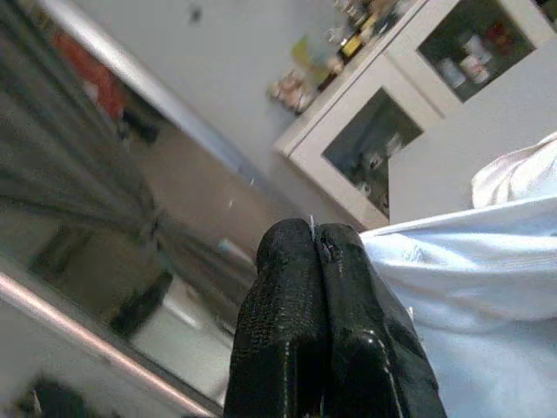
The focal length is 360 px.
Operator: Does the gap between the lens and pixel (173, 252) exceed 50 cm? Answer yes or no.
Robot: Yes
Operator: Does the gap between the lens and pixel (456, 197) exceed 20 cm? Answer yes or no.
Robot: Yes
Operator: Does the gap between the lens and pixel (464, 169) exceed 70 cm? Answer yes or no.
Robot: No
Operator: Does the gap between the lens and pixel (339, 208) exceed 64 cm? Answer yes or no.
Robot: Yes
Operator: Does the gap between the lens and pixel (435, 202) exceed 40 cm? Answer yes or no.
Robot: Yes
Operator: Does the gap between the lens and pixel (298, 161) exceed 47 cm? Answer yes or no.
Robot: Yes
